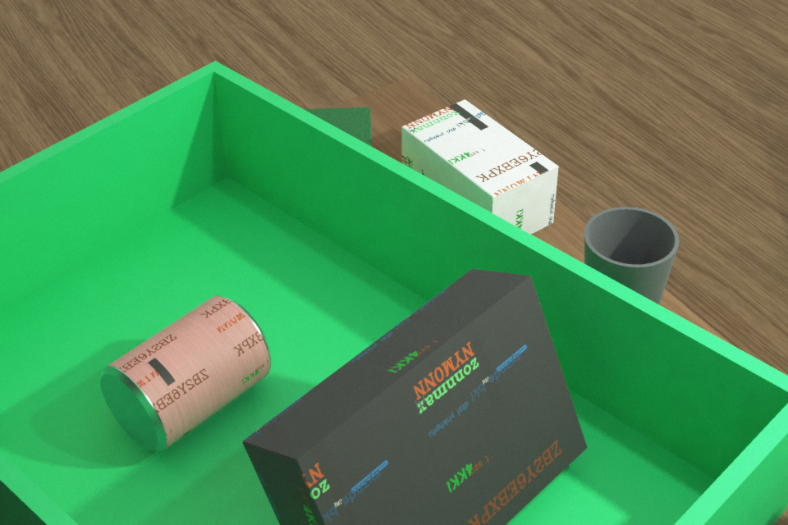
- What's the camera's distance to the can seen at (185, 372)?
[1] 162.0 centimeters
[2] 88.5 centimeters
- [2] 88.5 centimeters
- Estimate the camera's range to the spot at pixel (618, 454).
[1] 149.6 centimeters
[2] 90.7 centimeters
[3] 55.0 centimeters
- [2] 90.7 centimeters
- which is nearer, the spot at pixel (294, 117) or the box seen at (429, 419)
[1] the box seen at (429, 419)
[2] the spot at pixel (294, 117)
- [1] the box seen at (429, 419)
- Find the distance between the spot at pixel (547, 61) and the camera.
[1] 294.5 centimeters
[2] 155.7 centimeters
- [1] 294.5 centimeters
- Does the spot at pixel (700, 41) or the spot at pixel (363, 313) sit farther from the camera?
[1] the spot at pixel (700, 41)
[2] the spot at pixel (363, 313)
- [1] the spot at pixel (700, 41)
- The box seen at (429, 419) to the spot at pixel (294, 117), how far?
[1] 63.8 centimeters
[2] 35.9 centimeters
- [2] 35.9 centimeters
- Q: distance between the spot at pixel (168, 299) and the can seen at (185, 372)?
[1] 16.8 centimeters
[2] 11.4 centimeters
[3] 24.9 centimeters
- [1] 16.8 centimeters
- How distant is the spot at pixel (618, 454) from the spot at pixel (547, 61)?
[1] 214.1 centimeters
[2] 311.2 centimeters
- [1] 214.1 centimeters
